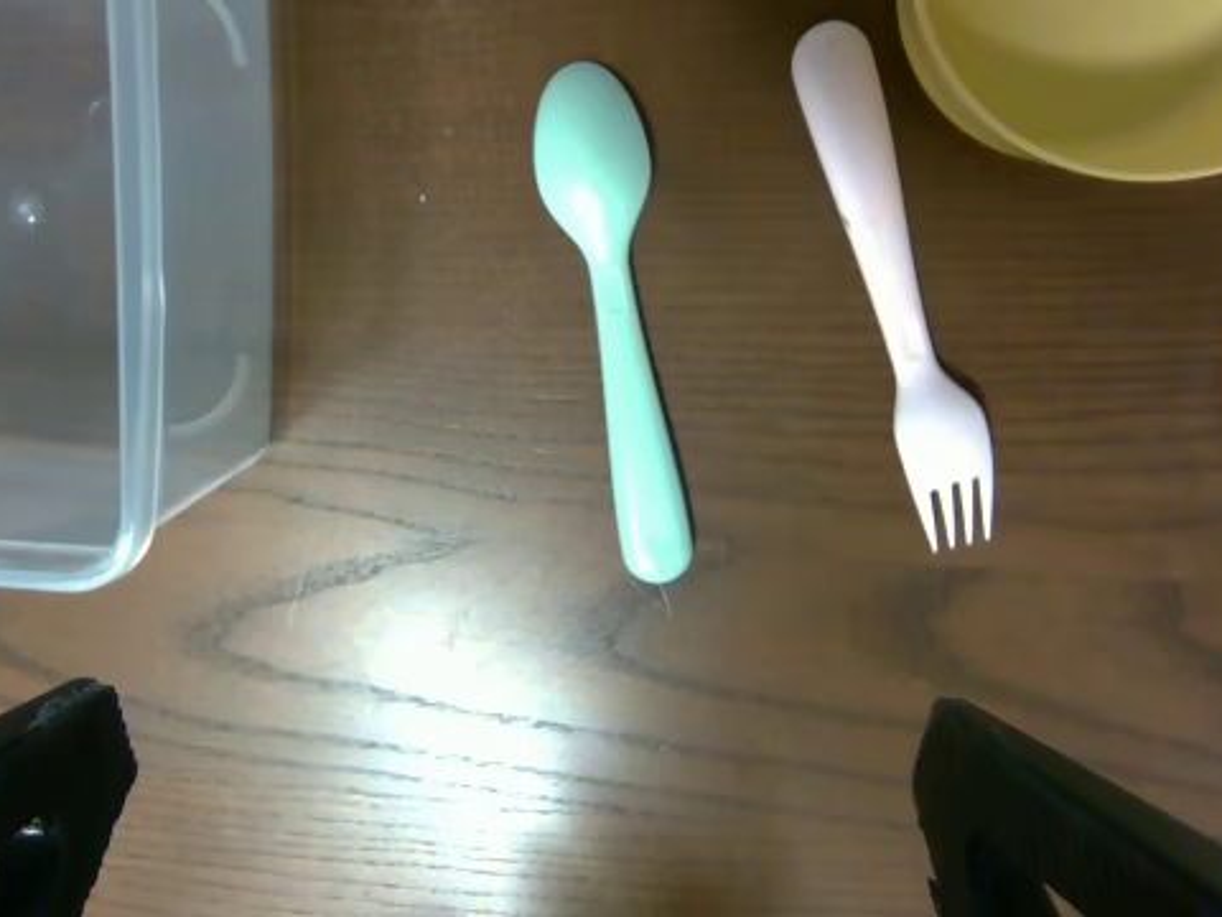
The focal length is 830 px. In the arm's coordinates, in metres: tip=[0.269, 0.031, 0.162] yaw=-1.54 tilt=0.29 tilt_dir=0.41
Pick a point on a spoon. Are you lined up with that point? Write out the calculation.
Spoon: at (594, 161)
Going straight down, the gripper lands at: (572, 479)
Gap right in the image ≈ 0.005 m
Gap up in the image ≈ 0.096 m
Image right, in the arm's axes = (cos(yaw), sin(yaw)) = (cos(-1.54), sin(-1.54)) = (0.031, -1.000)
Image up, in the arm's axes = (-sin(yaw), cos(yaw)) = (1.000, 0.031)
Move = gap right × image right + gap up × image up = 0.005 × (0.031, -1.000) + 0.096 × (1.000, 0.031) = (0.096, -0.002) m
New position = tip + move = (0.269, 0.031) + (0.096, -0.002) = (0.365, 0.029) m
Length of the move = √(0.096² + (-0.002)²) = 0.096 m
Lined up (within 0.02 m)? 0.096 ≥ 0.02, so no
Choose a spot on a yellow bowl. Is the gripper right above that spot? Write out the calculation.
Yellow bowl: at (1136, 90)
Going straight down, the gripper lands at: (572, 479)
Gap right in the image ≈ 0.153 m
Gap up in the image ≈ 0.114 m
Image right, in the arm's axes = (cos(yaw), sin(yaw)) = (cos(-1.54), sin(-1.54)) = (0.031, -1.000)
Image up, in the arm's axes = (-sin(yaw), cos(yaw)) = (1.000, 0.031)
Move = gap right × image right + gap up × image up = 0.153 × (0.031, -1.000) + 0.114 × (1.000, 0.031) = (0.119, -0.149) m
New position = tip + move = (0.269, 0.031) + (0.119, -0.149) = (0.388, -0.118) m
Length of the move = √(0.119² + (-0.149)²) = 0.191 m
Lined up (within 0.02 m)? 0.191 ≥ 0.02, so no
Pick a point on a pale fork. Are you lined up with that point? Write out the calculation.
Pale fork: at (943, 434)
Going straight down, the gripper lands at: (572, 479)
Gap right in the image ≈ 0.109 m
Gap up in the image ≈ 0.019 m
Image right, in the arm's axes = (cos(yaw), sin(yaw)) = (cos(-1.54), sin(-1.54)) = (0.031, -1.000)
Image up, in the arm's axes = (-sin(yaw), cos(yaw)) = (1.000, 0.031)
Move = gap right × image right + gap up × image up = 0.109 × (0.031, -1.000) + 0.019 × (1.000, 0.031) = (0.022, -0.108) m
New position = tip + move = (0.269, 0.031) + (0.022, -0.108) = (0.291, -0.077) m
Length of the move = √(0.022² + (-0.108)²) = 0.110 m
Lined up (within 0.02 m)? 0.110 ≥ 0.02, so no
